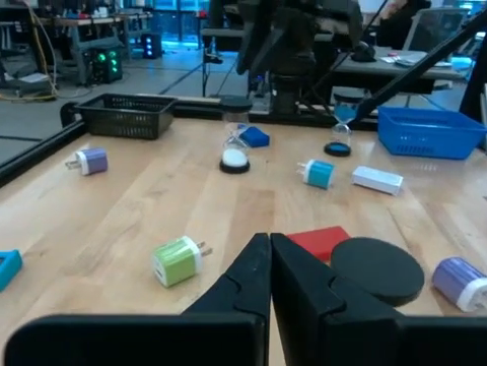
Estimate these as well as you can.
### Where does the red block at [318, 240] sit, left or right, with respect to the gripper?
right

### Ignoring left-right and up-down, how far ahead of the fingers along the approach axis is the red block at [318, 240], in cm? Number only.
18.5

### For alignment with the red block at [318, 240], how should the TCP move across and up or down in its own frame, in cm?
right: 6.9 / down: 10.2

